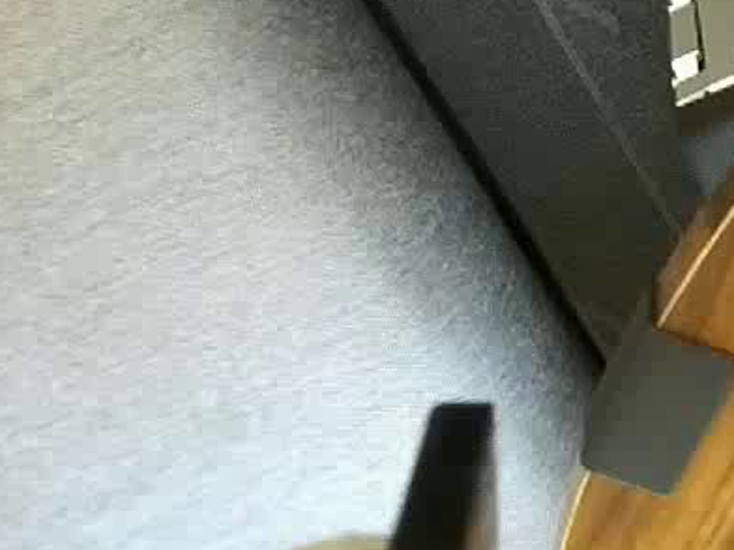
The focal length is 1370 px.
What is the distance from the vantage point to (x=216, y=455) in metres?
1.119

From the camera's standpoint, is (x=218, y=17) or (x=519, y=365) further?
(x=519, y=365)

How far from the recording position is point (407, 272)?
3.481 ft

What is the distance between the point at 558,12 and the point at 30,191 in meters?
0.518

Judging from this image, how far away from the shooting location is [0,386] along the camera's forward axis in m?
1.118

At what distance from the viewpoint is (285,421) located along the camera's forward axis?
1.097m

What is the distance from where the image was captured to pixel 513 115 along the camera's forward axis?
1.345 metres

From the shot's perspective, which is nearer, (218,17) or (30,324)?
(218,17)

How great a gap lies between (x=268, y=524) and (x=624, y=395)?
32.09 inches

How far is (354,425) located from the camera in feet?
3.581

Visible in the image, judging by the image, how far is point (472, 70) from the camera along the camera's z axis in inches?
52.37

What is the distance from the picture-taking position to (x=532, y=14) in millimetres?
1292

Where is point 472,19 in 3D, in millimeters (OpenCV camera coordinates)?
(102, -242, 1308)

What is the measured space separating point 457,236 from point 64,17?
333mm

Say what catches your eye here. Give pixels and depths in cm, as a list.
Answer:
- grey seat [105, 191]: 103.6 cm

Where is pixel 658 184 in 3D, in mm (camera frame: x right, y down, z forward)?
(291, -92, 1351)

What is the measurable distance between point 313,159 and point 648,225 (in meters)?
0.472
